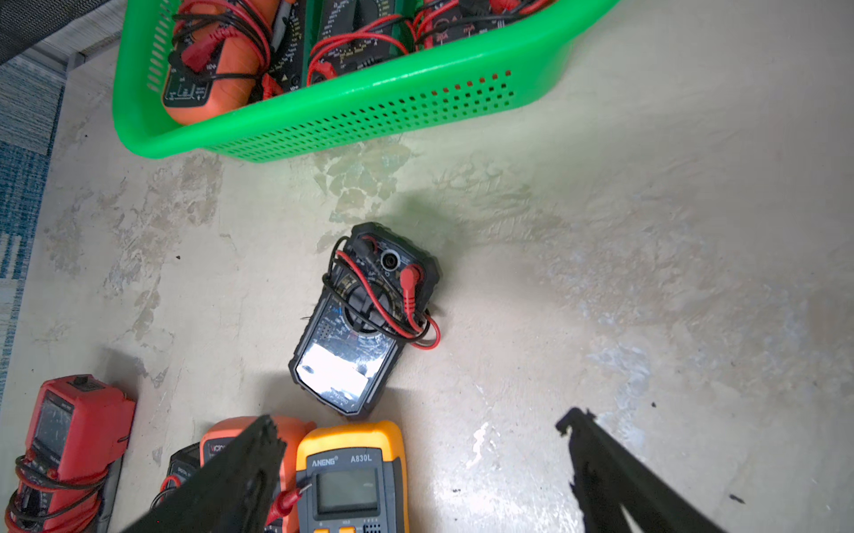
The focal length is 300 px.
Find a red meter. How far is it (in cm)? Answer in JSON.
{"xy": [66, 469], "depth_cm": 27.7}
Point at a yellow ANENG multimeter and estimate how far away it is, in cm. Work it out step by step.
Pixel: (351, 461)
Opposite edges: (296, 481), (406, 476)
Size in pixels = √((406 − 296)² + (481 − 476)²) = 110 px
Physical size ≈ 7.2 cm
Distance = focal length × physical size / size in pixels = 300 × 7.2 / 110 = 19.6 cm
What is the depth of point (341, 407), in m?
0.204
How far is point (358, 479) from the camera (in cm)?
19.3
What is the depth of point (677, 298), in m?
0.174
